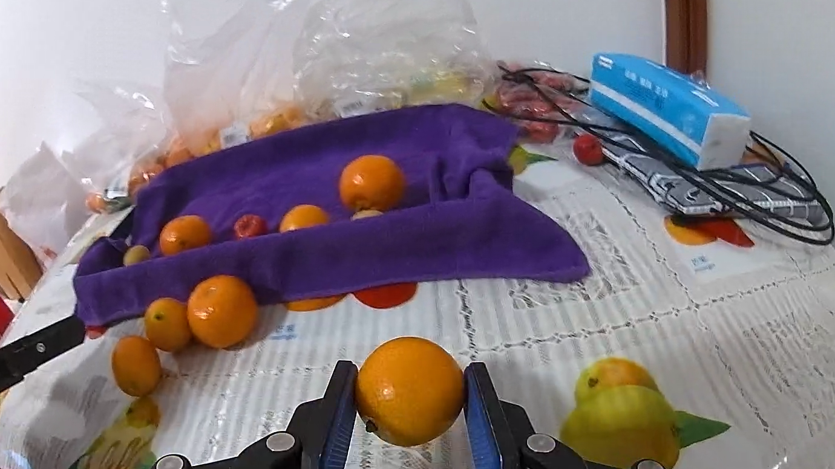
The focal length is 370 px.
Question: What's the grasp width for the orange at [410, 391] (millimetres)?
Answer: 33mm

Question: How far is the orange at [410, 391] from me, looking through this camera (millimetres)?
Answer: 101mm

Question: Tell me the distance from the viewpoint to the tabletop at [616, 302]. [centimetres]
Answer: 17.1cm

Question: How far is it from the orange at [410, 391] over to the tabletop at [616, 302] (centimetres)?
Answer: 12.8cm

